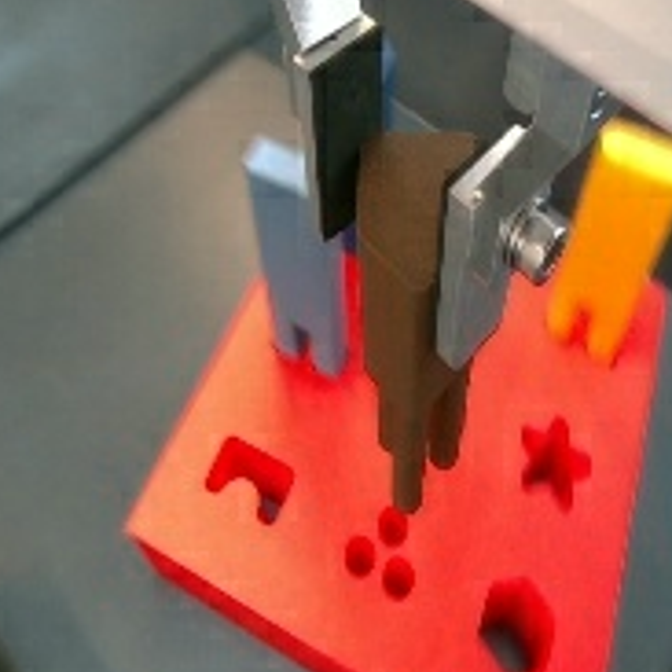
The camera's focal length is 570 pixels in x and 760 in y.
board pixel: [302, 560]
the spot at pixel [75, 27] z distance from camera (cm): 48
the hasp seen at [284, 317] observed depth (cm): can't see any hasp
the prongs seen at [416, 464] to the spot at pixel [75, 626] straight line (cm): 23
